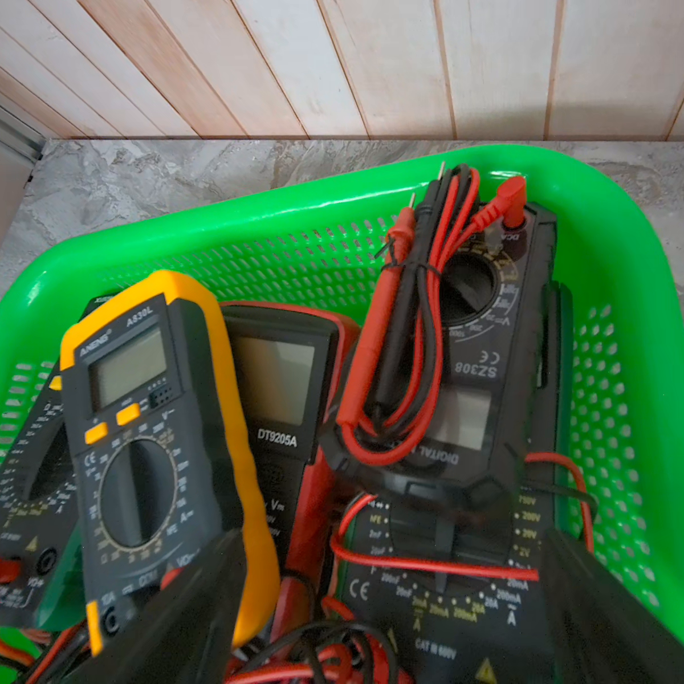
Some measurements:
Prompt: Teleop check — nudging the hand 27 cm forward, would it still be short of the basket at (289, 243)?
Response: no

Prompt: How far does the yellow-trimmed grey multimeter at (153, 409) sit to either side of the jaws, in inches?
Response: left: 3.8 in

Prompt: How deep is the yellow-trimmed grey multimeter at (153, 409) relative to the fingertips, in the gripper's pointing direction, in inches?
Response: about 2.3 in

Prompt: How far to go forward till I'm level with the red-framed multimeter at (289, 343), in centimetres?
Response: about 10.2 cm

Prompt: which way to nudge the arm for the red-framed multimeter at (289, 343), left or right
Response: left

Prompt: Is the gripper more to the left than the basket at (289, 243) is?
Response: no

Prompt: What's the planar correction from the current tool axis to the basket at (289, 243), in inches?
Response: left: 2.3 in, up: 1.4 in

